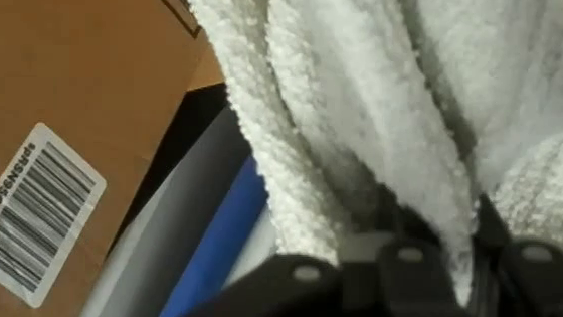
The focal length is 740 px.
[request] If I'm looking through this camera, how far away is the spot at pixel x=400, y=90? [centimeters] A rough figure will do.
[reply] It's 14 cm away.
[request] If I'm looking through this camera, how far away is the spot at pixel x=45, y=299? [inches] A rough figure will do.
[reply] Around 15 in.
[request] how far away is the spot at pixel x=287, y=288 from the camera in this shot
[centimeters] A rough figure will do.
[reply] Roughly 12 cm.
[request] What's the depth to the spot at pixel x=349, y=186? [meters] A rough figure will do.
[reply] Close to 0.16 m.
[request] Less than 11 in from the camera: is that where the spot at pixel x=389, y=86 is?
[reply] Yes.
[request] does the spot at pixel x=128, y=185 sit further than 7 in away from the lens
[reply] Yes.
